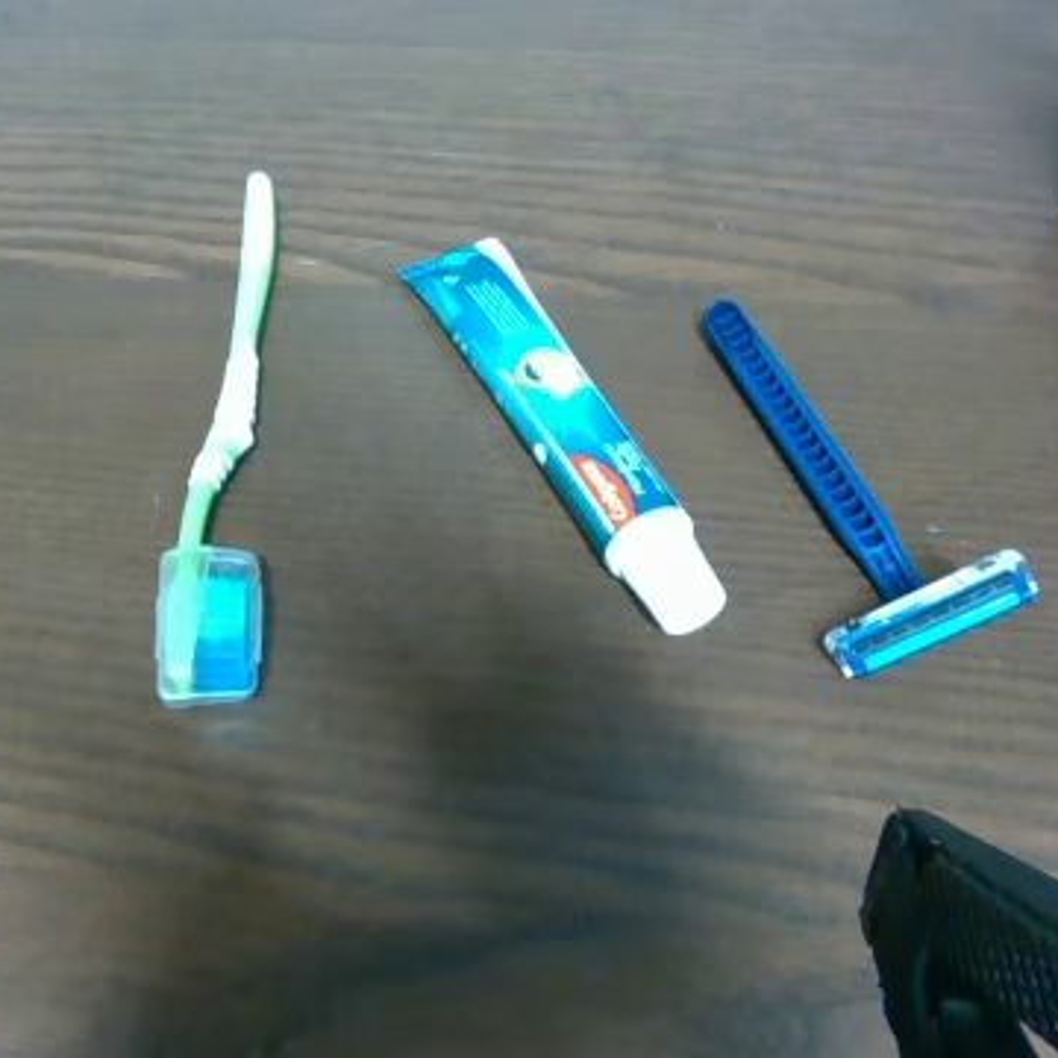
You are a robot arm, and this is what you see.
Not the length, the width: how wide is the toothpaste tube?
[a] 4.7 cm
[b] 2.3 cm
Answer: [b]
